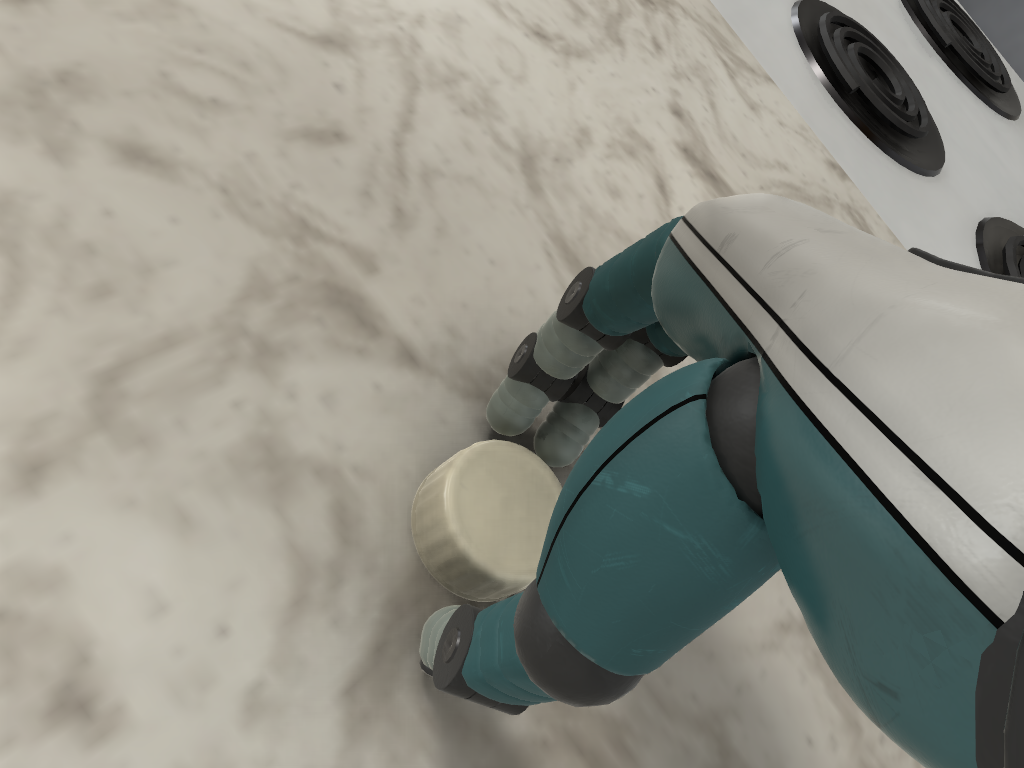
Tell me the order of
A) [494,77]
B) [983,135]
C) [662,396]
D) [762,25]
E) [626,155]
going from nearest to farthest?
[662,396], [494,77], [626,155], [762,25], [983,135]

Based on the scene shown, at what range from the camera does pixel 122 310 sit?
168 millimetres

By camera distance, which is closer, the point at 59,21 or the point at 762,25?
the point at 59,21

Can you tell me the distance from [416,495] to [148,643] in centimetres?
6.9

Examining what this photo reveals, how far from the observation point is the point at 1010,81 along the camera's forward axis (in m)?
0.86

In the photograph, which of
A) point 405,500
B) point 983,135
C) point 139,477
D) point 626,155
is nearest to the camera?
point 139,477

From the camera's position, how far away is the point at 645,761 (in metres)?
0.19

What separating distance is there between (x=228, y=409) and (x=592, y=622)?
4.31 inches

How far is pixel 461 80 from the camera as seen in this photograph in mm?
277

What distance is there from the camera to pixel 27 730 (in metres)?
0.13

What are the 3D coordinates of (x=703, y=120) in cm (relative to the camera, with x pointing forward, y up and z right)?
(37.3, 13.8, 10.0)

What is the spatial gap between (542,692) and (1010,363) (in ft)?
0.29

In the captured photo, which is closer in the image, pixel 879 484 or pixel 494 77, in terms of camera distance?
pixel 879 484

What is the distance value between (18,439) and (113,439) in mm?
17

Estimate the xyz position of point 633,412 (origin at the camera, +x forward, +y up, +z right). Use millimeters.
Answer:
(96, -4, 16)

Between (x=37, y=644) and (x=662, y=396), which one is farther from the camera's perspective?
(x=37, y=644)

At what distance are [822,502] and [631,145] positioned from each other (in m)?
0.28

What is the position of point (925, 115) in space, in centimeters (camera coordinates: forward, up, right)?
(60.3, 22.7, 34.9)

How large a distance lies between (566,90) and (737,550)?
27.2cm

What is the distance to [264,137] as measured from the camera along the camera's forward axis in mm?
213

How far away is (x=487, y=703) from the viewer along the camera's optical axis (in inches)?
5.42

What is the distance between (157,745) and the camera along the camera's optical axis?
0.14 metres

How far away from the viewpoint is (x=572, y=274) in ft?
0.86
